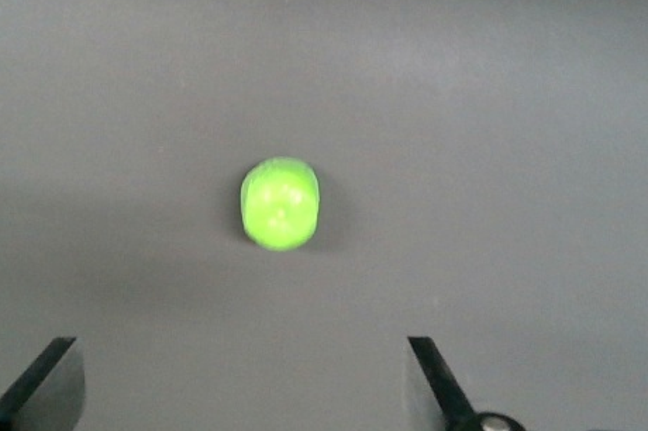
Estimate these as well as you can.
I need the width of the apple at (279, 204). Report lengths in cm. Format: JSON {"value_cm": 6.5}
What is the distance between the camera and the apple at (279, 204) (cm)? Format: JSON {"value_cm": 43.4}
